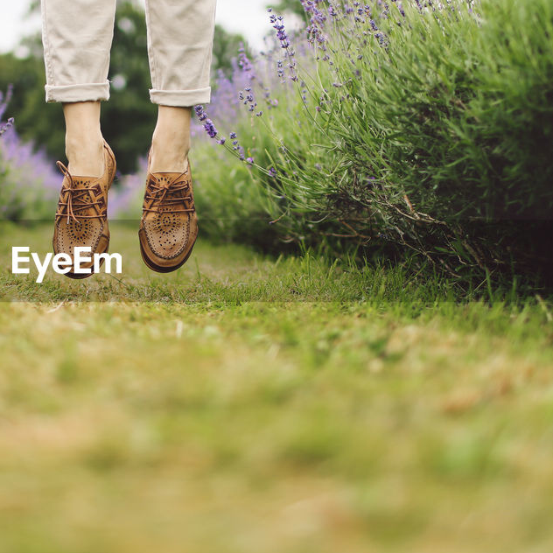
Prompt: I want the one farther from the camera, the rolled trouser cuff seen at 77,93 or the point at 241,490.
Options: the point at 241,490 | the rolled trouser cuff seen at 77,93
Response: the rolled trouser cuff seen at 77,93

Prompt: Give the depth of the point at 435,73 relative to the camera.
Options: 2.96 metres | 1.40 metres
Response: 1.40 metres

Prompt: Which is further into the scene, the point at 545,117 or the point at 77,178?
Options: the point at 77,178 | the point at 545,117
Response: the point at 77,178

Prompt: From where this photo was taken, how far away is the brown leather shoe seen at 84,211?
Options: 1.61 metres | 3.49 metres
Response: 1.61 metres

